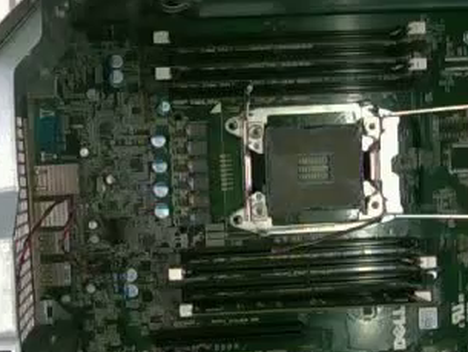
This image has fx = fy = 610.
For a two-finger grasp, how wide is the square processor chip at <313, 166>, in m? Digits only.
0.057
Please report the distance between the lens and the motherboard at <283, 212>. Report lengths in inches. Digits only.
14.1
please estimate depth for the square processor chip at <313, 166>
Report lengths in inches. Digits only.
14.1
